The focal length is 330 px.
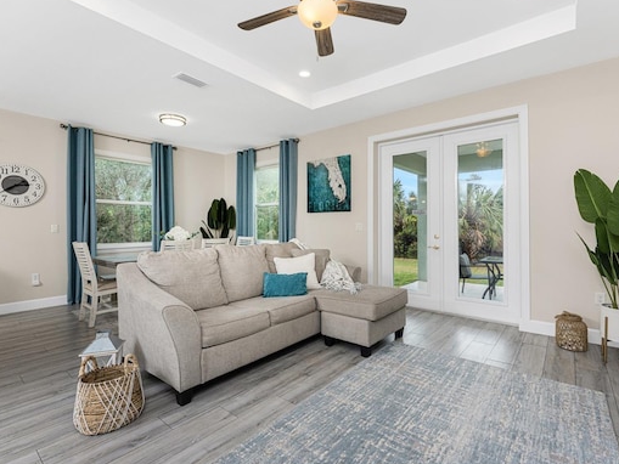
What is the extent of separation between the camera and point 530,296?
3327mm

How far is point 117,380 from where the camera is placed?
6.38 feet

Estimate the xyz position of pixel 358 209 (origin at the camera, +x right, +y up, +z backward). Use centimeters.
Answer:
(73, 34, -482)

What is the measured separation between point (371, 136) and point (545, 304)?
9.60 feet

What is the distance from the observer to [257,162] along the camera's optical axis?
6.52 metres

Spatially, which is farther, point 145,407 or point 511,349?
point 511,349

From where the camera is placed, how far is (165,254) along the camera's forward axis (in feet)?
9.55

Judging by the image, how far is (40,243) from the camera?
4845mm

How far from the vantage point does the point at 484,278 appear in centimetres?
379

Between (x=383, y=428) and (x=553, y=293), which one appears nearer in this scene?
(x=383, y=428)

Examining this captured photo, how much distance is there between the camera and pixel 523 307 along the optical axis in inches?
133

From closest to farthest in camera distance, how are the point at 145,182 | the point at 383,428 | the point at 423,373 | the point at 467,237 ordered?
the point at 383,428 < the point at 423,373 < the point at 467,237 < the point at 145,182

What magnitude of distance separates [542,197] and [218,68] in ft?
11.5

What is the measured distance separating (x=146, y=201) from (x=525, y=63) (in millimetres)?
5923

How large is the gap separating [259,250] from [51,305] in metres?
3.49

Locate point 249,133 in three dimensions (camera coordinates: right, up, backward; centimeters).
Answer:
(-97, 165, -547)

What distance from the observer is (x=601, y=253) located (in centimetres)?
270

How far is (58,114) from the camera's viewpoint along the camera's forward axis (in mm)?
4656

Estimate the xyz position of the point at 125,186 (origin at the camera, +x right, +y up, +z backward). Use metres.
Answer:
(-3.14, 0.80, -5.82)

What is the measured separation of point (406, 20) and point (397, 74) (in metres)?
0.82

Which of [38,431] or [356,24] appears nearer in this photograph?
[38,431]

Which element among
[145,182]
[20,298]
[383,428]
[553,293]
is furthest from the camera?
[145,182]

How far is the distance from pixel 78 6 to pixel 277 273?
2622mm
